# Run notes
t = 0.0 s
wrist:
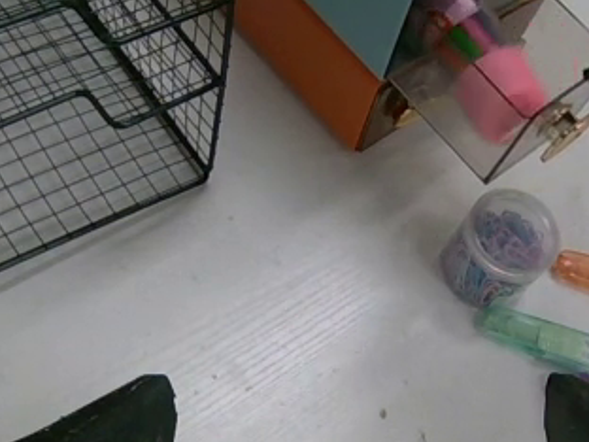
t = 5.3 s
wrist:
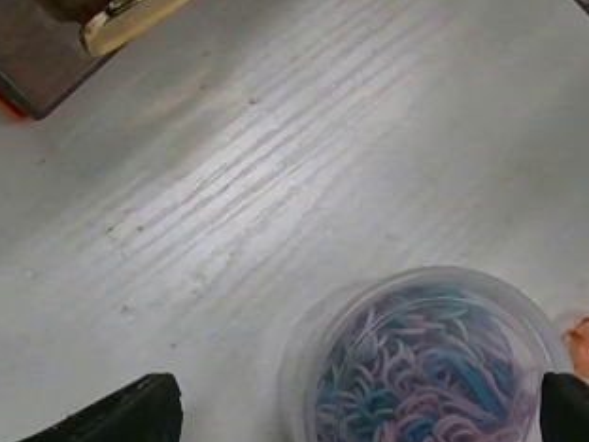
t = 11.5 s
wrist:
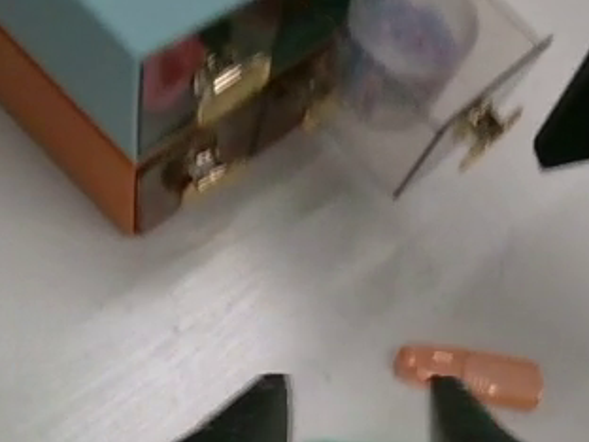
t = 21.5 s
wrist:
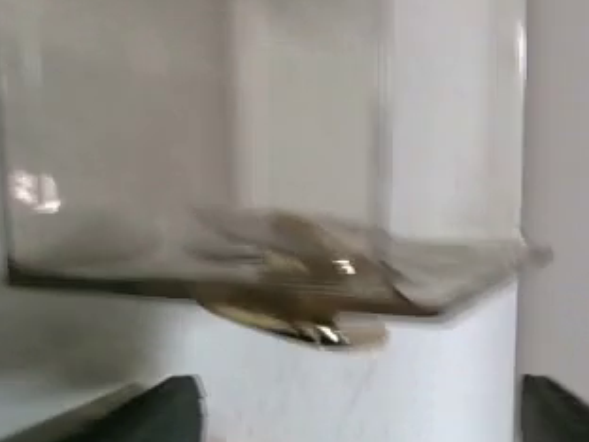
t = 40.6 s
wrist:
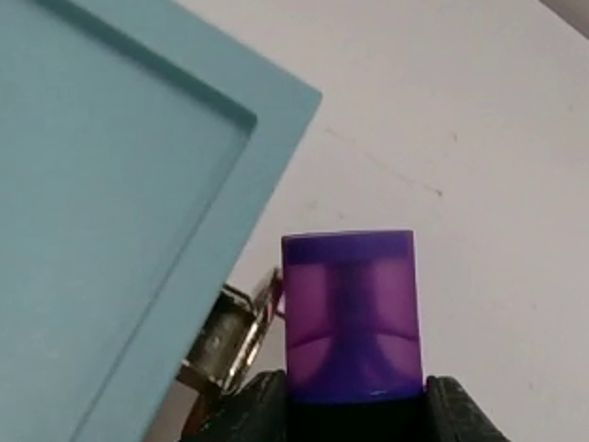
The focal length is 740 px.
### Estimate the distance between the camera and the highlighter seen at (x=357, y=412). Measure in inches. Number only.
5.2

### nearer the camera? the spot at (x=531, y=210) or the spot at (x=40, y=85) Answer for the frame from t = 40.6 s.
spot at (x=40, y=85)

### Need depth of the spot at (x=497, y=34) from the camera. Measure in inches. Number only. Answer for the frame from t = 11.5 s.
13.1

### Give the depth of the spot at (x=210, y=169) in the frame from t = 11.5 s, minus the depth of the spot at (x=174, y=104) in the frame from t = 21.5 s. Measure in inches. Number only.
8.8

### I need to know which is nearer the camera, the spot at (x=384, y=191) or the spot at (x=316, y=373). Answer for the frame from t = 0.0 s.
spot at (x=316, y=373)

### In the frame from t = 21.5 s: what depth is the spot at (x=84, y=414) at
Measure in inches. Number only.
5.3

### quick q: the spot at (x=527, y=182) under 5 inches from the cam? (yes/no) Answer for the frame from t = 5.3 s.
No.

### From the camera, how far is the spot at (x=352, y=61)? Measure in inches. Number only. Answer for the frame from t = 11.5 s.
13.6

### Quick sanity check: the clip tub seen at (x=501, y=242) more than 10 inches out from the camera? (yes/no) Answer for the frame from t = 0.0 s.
Yes.

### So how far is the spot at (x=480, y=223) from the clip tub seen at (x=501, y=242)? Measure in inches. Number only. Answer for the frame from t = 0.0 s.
0.7

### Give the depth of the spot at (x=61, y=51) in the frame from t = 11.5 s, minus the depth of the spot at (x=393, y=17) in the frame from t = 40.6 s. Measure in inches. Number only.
-2.7

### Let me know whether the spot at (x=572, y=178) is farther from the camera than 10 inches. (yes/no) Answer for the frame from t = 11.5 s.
Yes.

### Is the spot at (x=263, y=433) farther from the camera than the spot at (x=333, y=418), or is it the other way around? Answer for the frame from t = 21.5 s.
spot at (x=333, y=418)

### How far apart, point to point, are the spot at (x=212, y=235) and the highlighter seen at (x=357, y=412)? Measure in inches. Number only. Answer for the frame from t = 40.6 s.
1.6

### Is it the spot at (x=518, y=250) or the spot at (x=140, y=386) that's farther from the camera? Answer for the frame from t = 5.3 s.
spot at (x=518, y=250)

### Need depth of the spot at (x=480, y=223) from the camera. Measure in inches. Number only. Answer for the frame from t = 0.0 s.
17.1

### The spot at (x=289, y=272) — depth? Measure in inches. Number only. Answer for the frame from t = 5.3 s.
7.8

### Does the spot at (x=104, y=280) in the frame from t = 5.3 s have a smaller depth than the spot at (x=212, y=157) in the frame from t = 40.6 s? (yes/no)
No.

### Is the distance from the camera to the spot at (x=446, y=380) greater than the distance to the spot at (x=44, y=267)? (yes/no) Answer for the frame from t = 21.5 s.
Yes.

